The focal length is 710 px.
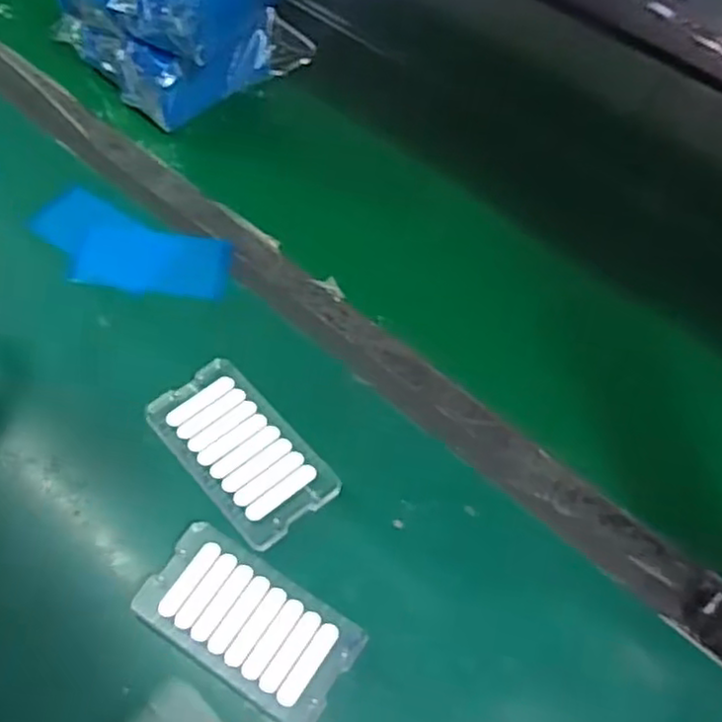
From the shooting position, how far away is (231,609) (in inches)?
15.19

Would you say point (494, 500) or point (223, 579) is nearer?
point (223, 579)

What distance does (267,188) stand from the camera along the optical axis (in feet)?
2.231

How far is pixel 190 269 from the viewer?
1.710 ft

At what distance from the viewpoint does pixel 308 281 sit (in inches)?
21.17

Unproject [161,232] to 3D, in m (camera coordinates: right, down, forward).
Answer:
(-0.158, -0.095, 0.537)

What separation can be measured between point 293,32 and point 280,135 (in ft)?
0.269

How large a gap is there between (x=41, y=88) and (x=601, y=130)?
640mm

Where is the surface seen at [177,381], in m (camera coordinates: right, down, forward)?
(-0.130, 0.016, 0.470)

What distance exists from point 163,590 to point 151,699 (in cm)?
6.2

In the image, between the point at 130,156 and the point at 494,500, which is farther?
the point at 130,156

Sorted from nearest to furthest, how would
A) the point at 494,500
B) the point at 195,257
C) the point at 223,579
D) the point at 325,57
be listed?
the point at 223,579
the point at 494,500
the point at 195,257
the point at 325,57

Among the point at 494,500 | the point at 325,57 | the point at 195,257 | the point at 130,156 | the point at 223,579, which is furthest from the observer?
the point at 325,57

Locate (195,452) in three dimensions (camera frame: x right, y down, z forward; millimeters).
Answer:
(-110, 60, 436)

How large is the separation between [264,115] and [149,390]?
316mm

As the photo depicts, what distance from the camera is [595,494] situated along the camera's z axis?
0.475 metres

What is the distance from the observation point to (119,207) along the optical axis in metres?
0.549

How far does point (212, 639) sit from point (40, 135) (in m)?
0.447

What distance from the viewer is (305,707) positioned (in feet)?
1.201

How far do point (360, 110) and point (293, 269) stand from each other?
21.3 centimetres

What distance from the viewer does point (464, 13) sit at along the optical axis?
980 millimetres

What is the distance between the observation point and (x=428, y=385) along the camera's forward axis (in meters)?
0.499
